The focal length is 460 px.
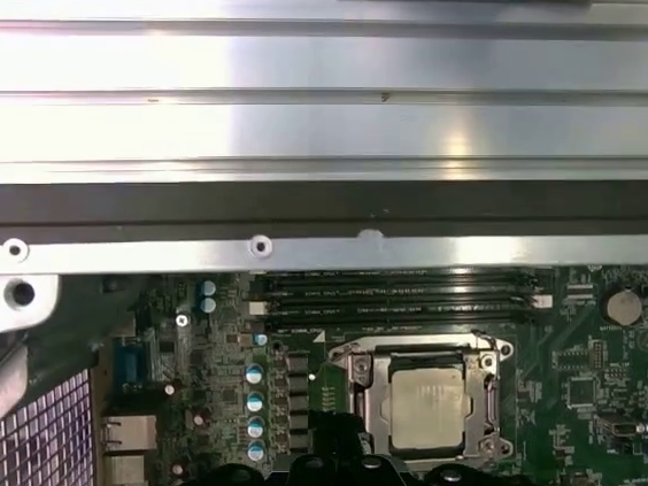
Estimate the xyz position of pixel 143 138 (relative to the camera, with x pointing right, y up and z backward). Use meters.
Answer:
(-0.107, 0.062, -0.266)

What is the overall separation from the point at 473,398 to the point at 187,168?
0.209 metres

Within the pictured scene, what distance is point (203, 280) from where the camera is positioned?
0.242m

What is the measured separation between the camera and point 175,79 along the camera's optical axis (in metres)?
0.266

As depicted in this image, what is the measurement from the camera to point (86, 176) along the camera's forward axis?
0.262 metres

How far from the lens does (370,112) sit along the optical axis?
279 millimetres

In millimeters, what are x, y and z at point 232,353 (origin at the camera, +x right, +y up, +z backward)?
(-50, -60, -244)

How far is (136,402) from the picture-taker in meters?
0.223

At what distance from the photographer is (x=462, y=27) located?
28.2cm

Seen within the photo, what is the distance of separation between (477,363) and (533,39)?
0.200m

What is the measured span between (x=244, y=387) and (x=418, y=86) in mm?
205

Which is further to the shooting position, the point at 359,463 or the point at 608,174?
the point at 608,174

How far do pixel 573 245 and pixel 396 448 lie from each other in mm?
182

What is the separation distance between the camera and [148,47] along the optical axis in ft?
0.864

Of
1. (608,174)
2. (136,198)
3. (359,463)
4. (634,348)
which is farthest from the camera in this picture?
(608,174)

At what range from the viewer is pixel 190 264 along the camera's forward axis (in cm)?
9.4

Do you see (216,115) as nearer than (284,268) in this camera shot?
No

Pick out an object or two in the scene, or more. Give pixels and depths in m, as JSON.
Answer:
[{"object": "motherboard", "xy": [585, 365], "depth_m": 0.262}]
